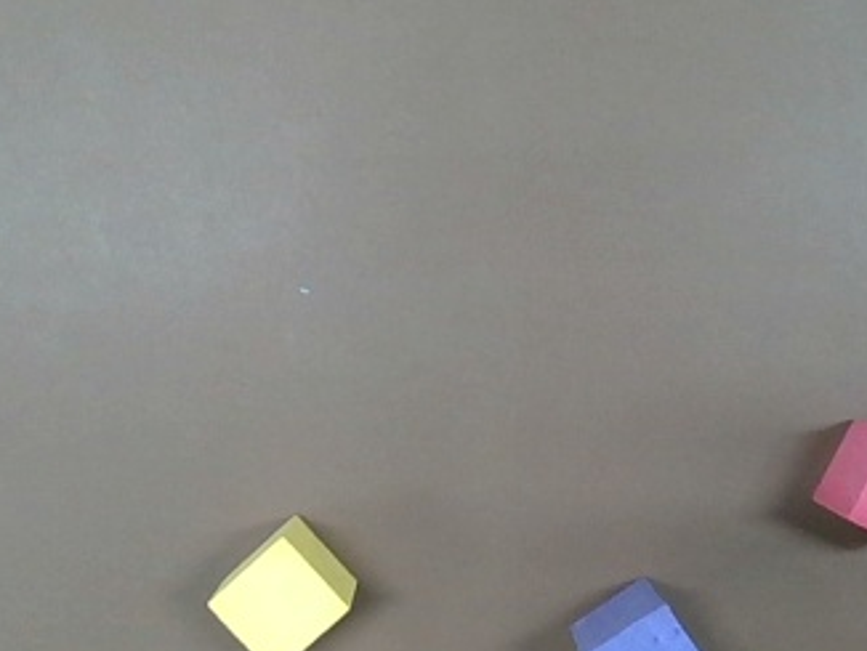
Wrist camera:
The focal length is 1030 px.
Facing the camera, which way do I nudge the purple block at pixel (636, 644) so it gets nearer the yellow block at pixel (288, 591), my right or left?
right
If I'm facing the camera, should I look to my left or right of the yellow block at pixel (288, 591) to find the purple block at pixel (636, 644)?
left
